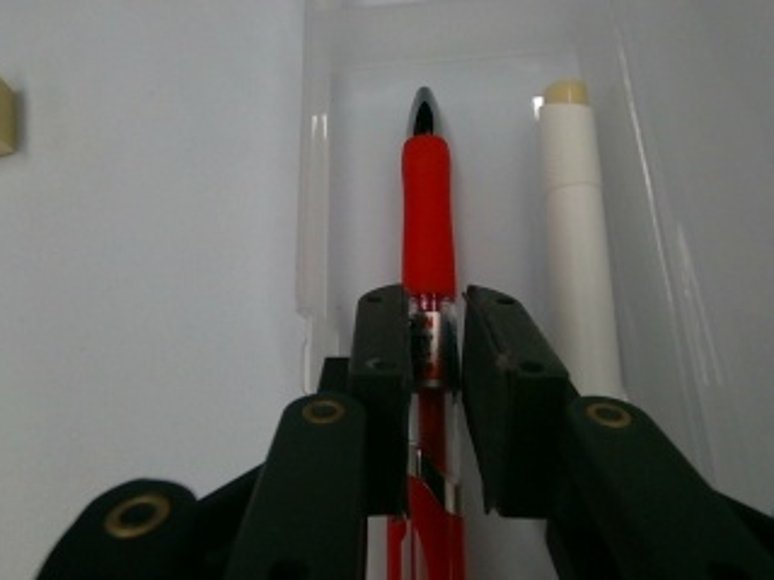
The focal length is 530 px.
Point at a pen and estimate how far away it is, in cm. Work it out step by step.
Pixel: (584, 337)
Edges: (551, 243), (606, 237)
Span in pixels = √((606 − 551)² + (243 − 237)²) = 55 px
True span ≈ 1.1 cm
Distance = focal length × true span / span in pixels = 530 × 1.1 / 55 = 10.6 cm
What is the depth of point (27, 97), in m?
0.15
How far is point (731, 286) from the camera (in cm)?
11.6
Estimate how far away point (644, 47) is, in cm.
13.7
